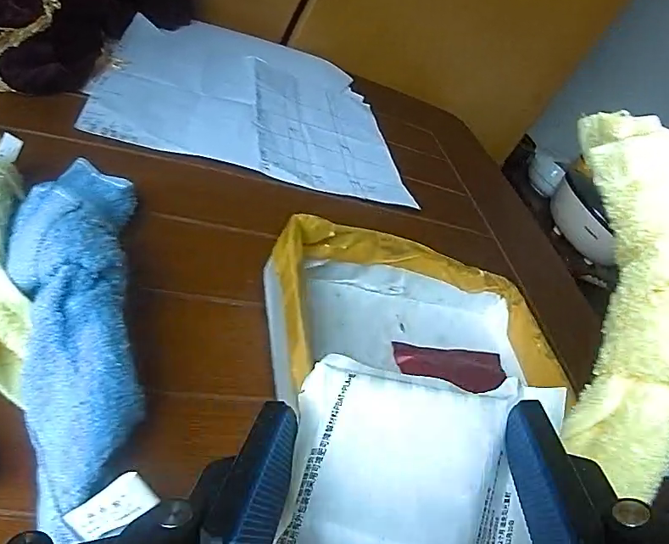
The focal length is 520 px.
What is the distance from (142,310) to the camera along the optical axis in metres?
0.264

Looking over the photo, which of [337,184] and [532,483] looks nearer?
[532,483]

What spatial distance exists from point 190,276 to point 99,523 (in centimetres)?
15.9

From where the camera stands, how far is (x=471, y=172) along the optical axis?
603mm

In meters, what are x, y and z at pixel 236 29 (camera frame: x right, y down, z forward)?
(-0.129, -0.302, 0.601)

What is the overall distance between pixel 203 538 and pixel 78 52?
1.347ft

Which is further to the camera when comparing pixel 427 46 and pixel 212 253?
pixel 427 46

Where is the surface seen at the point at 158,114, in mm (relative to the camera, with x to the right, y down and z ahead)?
(-144, -125, 392)

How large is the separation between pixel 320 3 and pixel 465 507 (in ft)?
2.022

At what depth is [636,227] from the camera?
14.0cm

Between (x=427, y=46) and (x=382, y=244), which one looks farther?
(x=427, y=46)

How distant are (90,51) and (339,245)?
0.919ft

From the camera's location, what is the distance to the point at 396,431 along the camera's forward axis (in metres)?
0.113

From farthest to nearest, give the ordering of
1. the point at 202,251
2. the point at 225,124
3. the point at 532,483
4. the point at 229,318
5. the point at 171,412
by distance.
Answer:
the point at 225,124, the point at 202,251, the point at 229,318, the point at 171,412, the point at 532,483

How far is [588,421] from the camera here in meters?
0.149

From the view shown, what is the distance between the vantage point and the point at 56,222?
211mm

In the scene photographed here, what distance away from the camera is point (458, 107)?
0.745 meters

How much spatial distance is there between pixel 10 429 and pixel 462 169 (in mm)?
539

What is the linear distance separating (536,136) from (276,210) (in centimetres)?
134.3

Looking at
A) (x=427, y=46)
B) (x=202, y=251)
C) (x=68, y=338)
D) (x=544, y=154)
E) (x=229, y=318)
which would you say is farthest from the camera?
(x=544, y=154)

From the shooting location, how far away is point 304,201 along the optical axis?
0.401 meters

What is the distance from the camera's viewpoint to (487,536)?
10.1 cm

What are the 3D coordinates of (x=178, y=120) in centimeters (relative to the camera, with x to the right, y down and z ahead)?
(-12.8, -12.1, 39.9)
